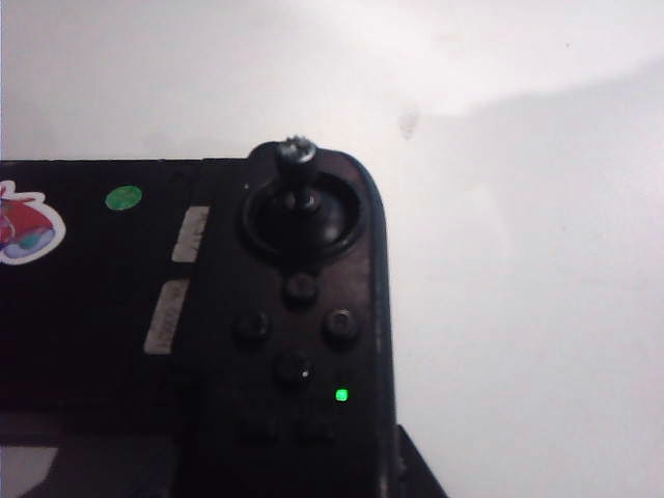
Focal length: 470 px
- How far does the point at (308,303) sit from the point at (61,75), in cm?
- 17.8 centimetres.
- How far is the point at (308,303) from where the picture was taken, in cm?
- 9.2 centimetres.
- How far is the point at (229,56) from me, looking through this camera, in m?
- 0.208 metres.
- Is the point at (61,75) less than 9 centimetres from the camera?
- No.
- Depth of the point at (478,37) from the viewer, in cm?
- 21.3 centimetres.
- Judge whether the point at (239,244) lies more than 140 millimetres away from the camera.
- No.
